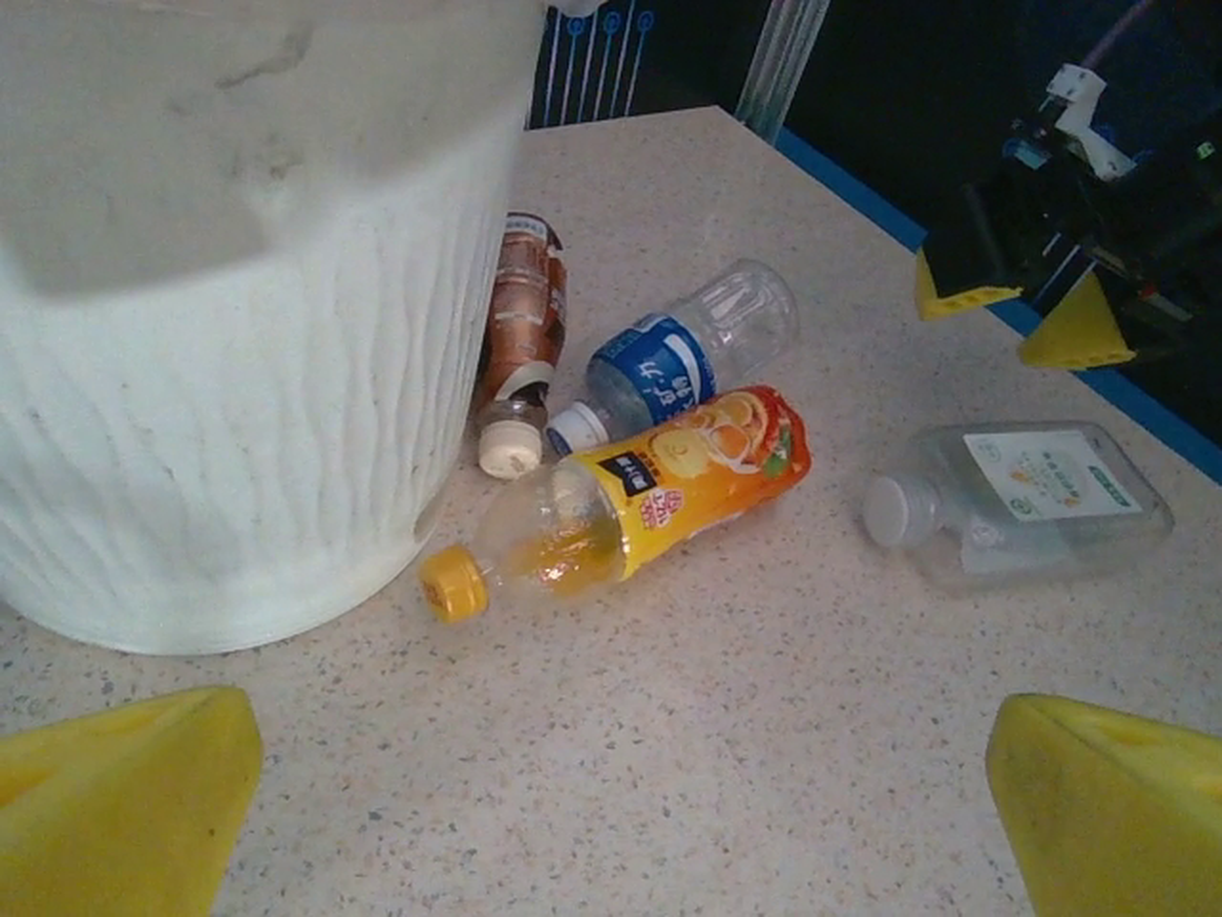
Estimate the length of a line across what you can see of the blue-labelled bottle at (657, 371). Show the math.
Physical size ≈ 16.4 cm
Edge pixels: (549, 436), (790, 292)
Apparent size = sqrt((790 - 549)^2 + (436 - 292)^2) = 281 px
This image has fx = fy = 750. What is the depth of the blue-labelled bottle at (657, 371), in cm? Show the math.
Depth = focal length * physical size / apparent size = 750 * 16.4 / 281 = 43.8 cm
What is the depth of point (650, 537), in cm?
33.2
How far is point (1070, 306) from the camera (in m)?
0.435
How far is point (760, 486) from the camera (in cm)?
36.7
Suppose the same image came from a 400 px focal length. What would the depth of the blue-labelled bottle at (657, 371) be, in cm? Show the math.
Depth = focal length * physical size / apparent size = 400 * 16.4 / 281 = 23.3 cm
